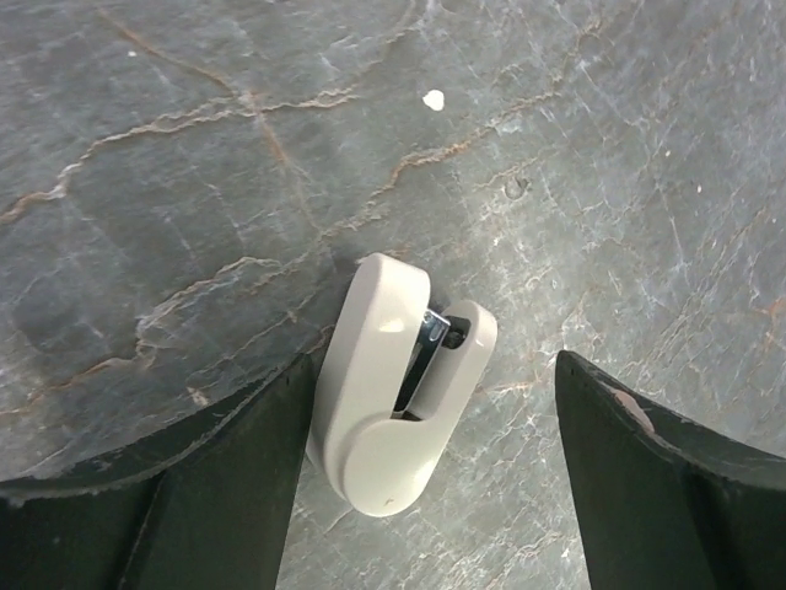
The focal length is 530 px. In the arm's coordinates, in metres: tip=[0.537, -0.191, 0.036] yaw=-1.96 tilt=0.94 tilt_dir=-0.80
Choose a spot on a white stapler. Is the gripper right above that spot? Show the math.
White stapler: pixel (409, 353)
Where the gripper would land: (424, 361)
Gap right in the image ≈ -0.011 m
Gap up in the image ≈ 0.005 m
Image right, in the arm's axes = (cos(yaw), sin(yaw)) = (cos(-1.96), sin(-1.96)) = (-0.379, -0.925)
Image up, in the arm's axes = (-sin(yaw), cos(yaw)) = (0.925, -0.379)
Move = gap right × image right + gap up × image up = -0.011 × (-0.379, -0.925) + 0.005 × (0.925, -0.379) = (0.009, 0.008) m
Target = tip + move = (0.537, -0.191) + (0.009, 0.008) = (0.546, -0.183) m
Length of the move = √(0.009² + 0.008²) = 0.012 m
Lined up (within 0.02 m)? 0.012 < 0.02, so yes
